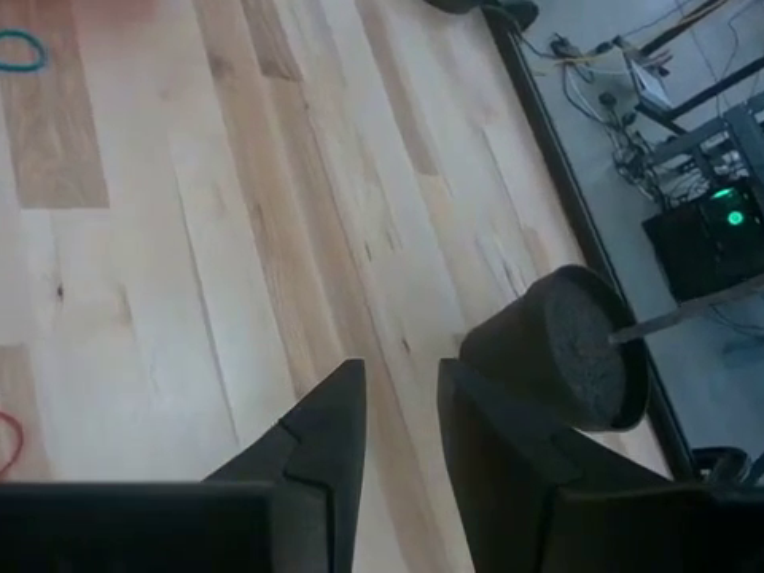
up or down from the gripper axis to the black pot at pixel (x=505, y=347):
down
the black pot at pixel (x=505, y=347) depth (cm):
37.1
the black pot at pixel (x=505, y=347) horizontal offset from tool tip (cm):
9.7 right
